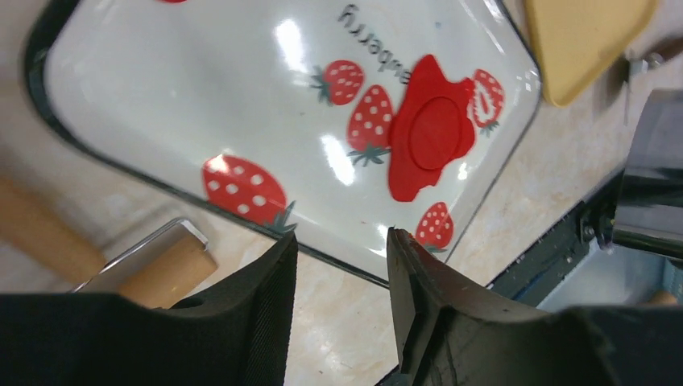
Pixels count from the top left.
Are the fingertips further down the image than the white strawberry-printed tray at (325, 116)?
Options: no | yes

yes

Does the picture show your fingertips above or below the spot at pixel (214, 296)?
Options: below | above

above

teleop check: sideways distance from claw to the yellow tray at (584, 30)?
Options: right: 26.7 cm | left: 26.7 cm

right: 26.7 cm

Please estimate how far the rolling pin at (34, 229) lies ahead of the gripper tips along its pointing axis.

1.6 cm

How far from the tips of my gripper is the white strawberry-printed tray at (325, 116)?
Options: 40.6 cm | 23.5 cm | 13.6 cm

13.6 cm

